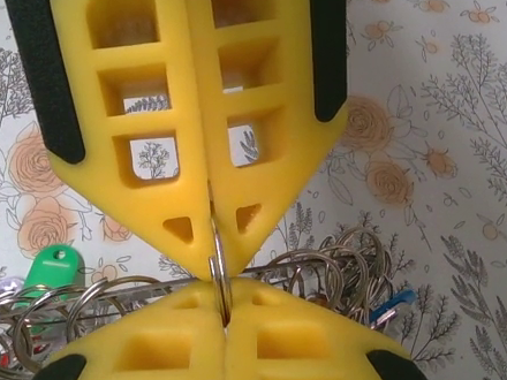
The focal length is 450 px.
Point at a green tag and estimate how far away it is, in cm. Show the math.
Pixel: (52, 270)
Edge pixels: (31, 266), (84, 266)
Apparent size = 84 - 31 = 53 px
Actual size ≈ 2.6 cm
Depth = focal length * actual size / apparent size = 450 * 2.6 / 53 = 22.1 cm
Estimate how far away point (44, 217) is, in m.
0.244
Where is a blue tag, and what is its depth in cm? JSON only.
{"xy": [399, 301], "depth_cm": 23.8}
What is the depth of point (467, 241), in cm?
26.0
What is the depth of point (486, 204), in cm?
27.2
